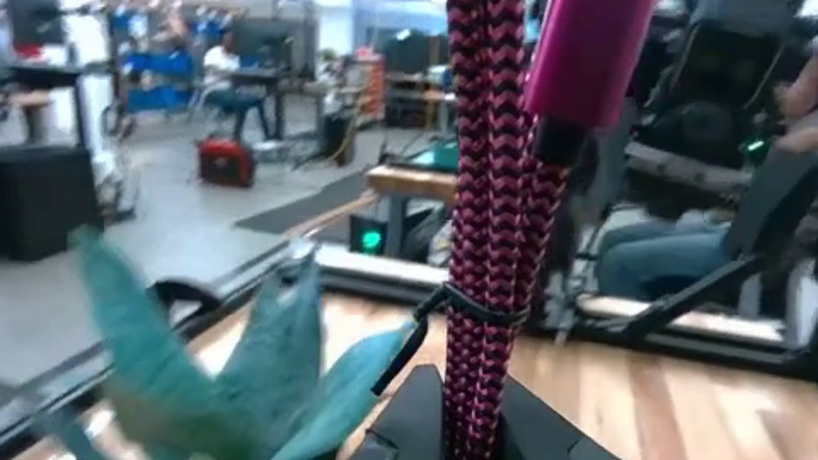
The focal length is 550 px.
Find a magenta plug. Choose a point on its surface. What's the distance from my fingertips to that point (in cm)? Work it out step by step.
Where the fingertips would meet: pixel (472, 395), depth: about 11.0 cm
Magenta plug: pixel (597, 21), depth: about 6.4 cm
Ahead = object depth - fingertip depth = 6.4 - 11.0 = -4.6 cm
Right of the fingertips: about 1.1 cm
Down from the fingertips: about -5.2 cm
Distance = sqrt(ahead^2 + right^2 + down^2) = sqrt((-4.6)^2 + 1.1^2 + (-5.2)^2) = 7.0 cm
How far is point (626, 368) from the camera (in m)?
0.666
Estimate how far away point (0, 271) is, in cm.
281.1
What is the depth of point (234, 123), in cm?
549.2
